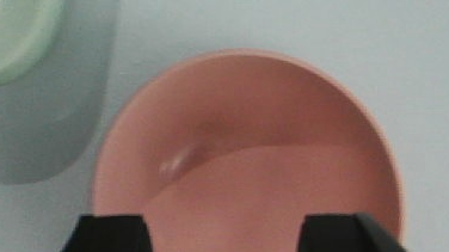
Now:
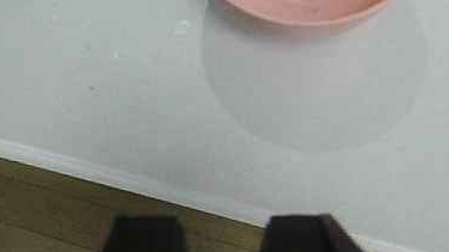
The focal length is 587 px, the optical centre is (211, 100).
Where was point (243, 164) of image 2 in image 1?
out of view
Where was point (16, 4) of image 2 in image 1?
out of view
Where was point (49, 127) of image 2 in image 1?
out of view
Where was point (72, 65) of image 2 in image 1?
out of view
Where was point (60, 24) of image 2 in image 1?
out of view
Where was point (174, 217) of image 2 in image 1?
on the gripper
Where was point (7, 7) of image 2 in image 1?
out of view
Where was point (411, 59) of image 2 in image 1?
out of view
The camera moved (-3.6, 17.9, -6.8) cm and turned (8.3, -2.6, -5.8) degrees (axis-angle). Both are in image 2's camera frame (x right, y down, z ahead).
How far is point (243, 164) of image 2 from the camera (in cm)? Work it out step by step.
Same point in image 1: out of view, so can't triangulate
Estimated depth ≈ 33.2 cm
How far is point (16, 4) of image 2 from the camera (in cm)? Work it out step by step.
Same point in image 1: out of view, so can't triangulate
Estimated depth ≈ 37.3 cm
